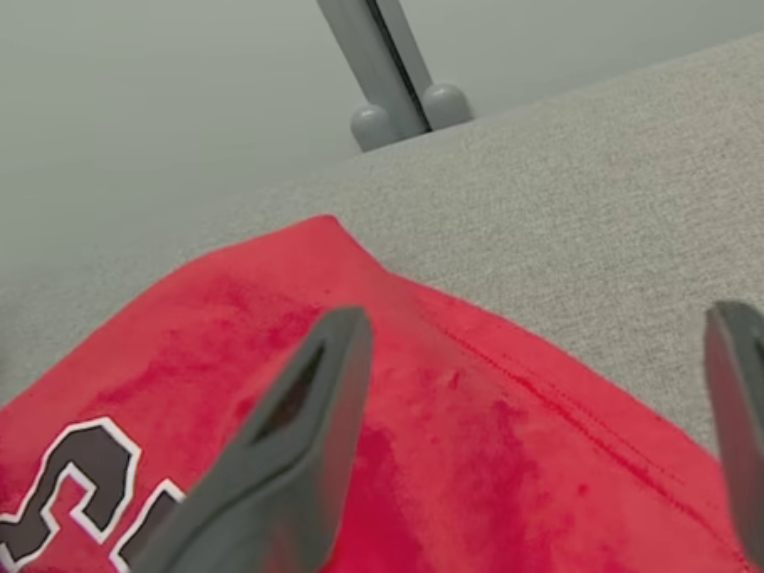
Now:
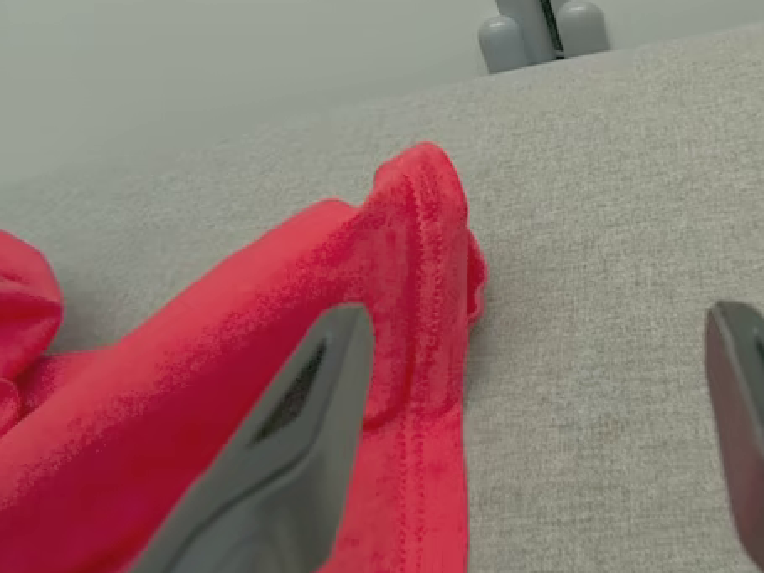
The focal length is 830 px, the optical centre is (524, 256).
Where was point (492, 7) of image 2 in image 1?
[361, 98]
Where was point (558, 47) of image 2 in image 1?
[426, 126]
